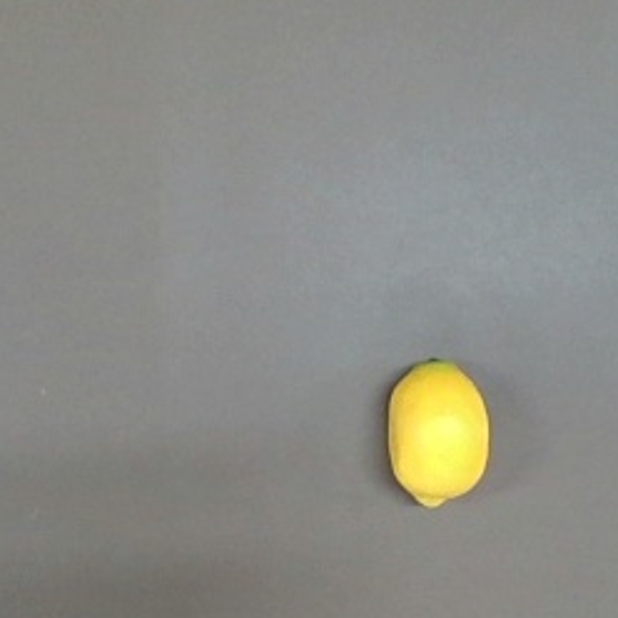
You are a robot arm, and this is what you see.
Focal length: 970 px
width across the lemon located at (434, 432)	0.064 m
